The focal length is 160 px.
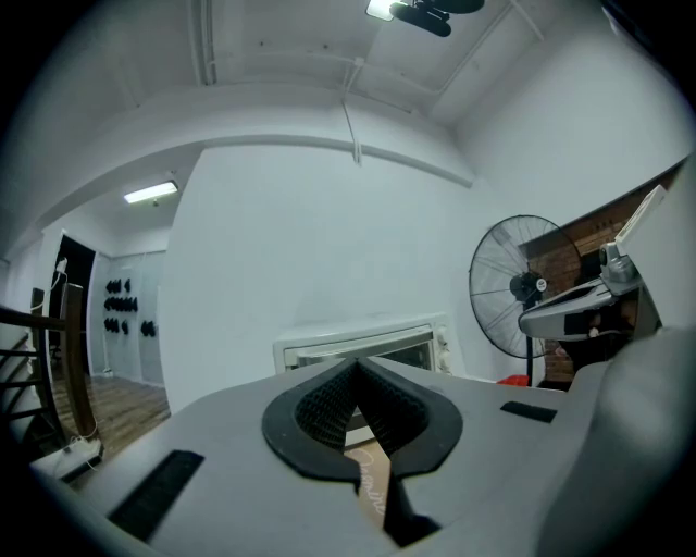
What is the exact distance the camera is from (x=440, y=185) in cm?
115.6

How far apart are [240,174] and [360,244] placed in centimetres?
75.0

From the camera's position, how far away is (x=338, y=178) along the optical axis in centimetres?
85.8

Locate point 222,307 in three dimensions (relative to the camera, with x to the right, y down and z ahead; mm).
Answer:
(-514, 119, 550)

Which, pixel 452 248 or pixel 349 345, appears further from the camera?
pixel 452 248

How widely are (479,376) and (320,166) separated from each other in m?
1.658

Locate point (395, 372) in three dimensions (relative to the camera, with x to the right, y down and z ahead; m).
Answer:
(0.024, 0.052, 0.081)

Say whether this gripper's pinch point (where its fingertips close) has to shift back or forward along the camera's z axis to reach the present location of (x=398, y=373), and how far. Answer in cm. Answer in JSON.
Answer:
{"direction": "back", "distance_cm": 3.2}

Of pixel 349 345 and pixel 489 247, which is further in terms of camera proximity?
pixel 489 247

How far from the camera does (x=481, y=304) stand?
756 millimetres

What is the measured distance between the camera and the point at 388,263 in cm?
81.3

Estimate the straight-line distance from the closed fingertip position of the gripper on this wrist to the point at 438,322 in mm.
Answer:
347

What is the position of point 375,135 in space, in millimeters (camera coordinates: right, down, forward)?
(179, -1070, 1003)

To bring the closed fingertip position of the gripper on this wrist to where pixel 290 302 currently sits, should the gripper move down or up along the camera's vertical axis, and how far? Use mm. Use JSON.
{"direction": "down", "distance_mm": 50}

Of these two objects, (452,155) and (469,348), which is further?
(452,155)

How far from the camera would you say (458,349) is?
2.696ft

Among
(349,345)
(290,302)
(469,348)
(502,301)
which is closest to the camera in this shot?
(349,345)

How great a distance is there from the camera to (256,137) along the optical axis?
2.406ft

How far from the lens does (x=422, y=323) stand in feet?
1.200

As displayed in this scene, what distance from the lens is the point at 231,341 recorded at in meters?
0.530

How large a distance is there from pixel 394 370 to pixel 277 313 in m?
0.623

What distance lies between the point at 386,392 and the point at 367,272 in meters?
0.700

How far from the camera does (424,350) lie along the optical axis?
1.215 feet

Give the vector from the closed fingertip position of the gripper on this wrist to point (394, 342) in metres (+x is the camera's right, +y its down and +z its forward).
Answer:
(0.075, 0.074, 0.197)

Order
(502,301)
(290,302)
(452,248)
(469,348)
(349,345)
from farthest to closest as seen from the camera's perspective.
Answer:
(452,248)
(469,348)
(502,301)
(290,302)
(349,345)

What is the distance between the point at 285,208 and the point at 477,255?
1.043 m

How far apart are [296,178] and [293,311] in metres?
0.687
